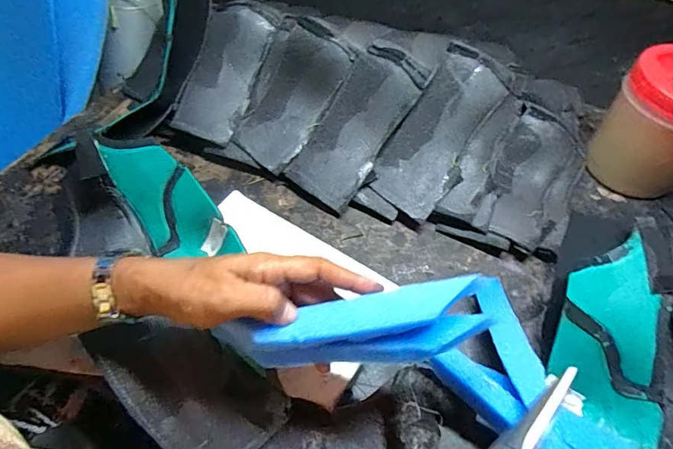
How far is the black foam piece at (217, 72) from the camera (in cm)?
54.8
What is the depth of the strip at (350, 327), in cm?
28.5
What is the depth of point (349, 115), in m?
0.485
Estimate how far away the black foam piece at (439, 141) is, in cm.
49.1
